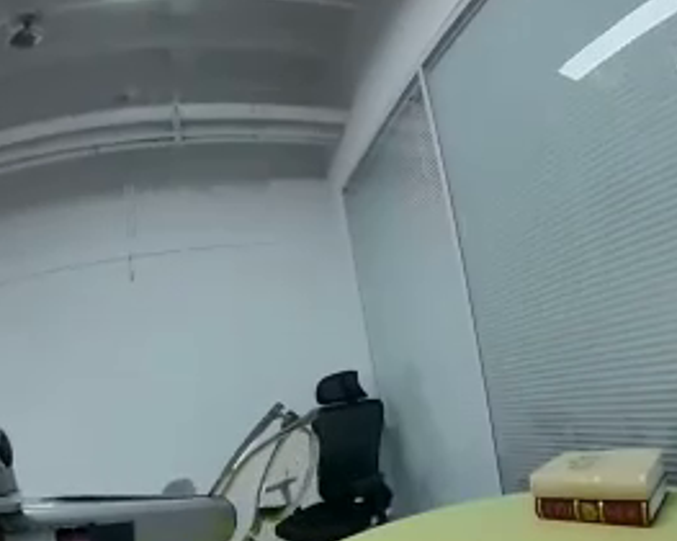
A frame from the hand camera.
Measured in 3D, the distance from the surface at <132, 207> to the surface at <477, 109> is 2.17 m.
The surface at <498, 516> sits 0.62 m from the camera.
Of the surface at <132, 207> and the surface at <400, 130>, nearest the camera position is the surface at <400, 130>.
